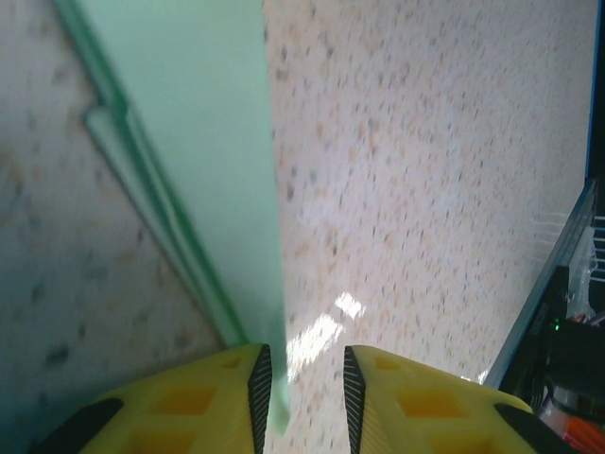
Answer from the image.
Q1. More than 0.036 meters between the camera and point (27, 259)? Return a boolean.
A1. true

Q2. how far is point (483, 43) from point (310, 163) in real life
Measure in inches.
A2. They're about 5.5 inches apart.

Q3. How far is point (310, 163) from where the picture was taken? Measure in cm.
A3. The depth is 10.5 centimeters.

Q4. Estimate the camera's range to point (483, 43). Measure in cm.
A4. About 18.4 centimeters.

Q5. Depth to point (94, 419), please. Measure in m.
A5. About 0.056 meters from the camera.

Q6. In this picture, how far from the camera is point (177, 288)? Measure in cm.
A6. That's 8.0 centimeters.

